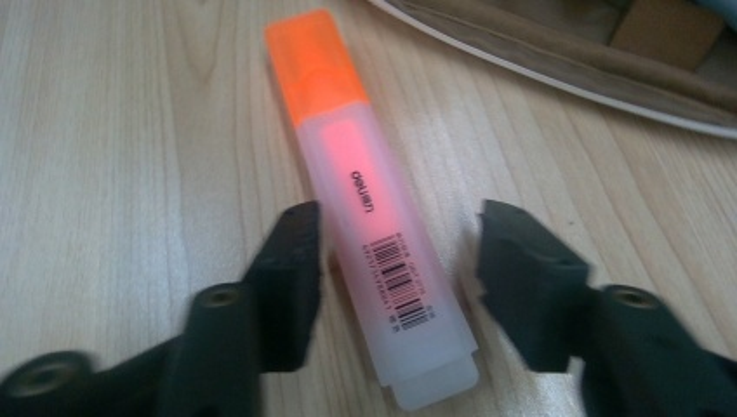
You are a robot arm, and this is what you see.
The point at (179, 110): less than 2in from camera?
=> No.
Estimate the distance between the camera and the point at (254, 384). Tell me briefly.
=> Somewhere near 2.0in.
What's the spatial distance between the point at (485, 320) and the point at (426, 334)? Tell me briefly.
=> Just about 0.8in.
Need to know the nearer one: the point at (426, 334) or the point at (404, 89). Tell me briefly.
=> The nearer one is the point at (426, 334).
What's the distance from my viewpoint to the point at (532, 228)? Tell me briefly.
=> It's 3.2in away.
